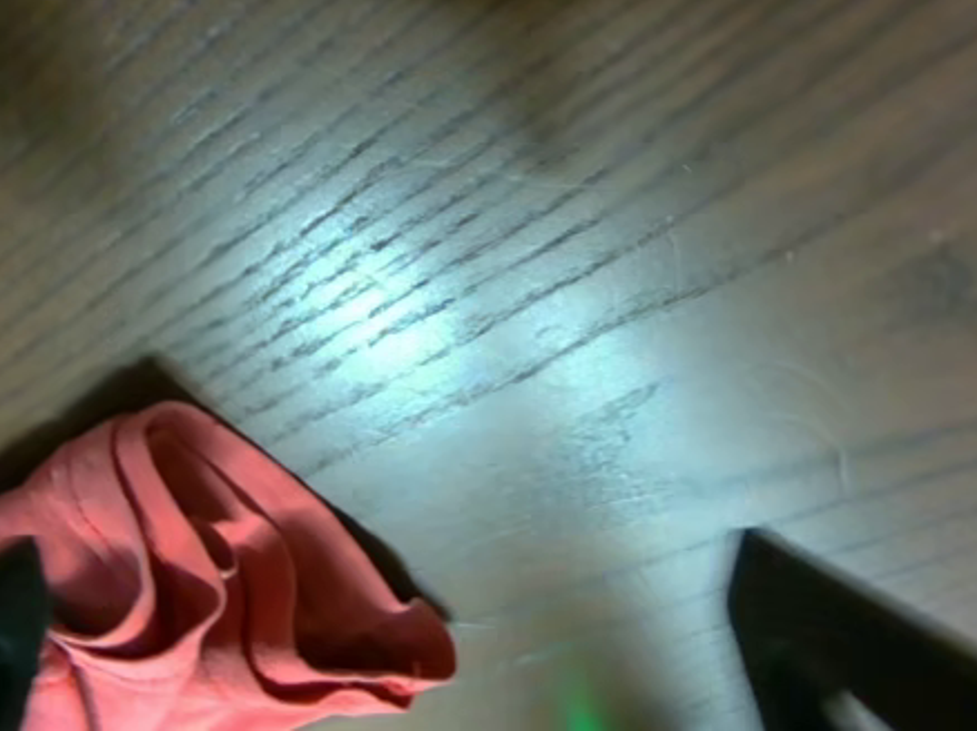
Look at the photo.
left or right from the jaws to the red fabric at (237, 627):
left
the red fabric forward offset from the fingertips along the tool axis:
0.04 metres
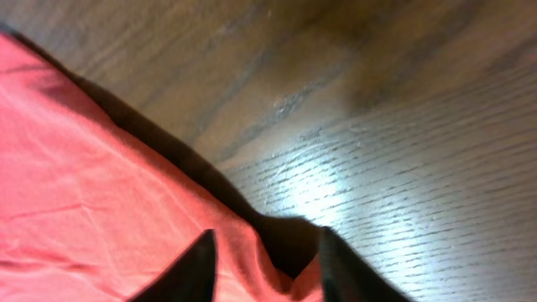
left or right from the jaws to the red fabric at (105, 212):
left
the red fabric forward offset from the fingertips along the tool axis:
0.10 metres
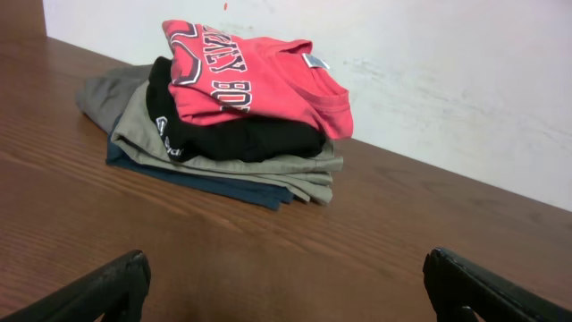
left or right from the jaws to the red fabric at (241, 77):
left
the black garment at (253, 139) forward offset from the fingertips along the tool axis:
0.25 metres
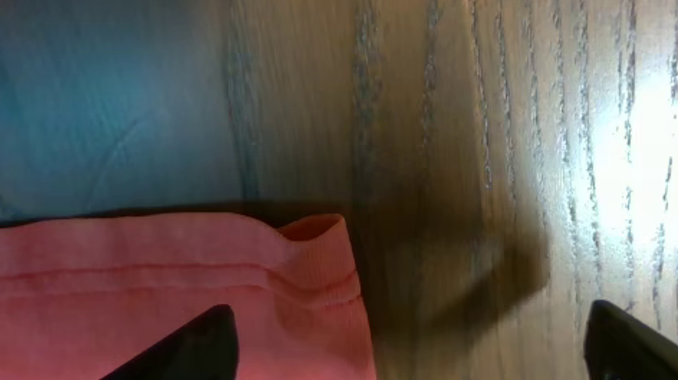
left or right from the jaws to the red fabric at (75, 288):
left
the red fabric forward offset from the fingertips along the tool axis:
0.02 metres
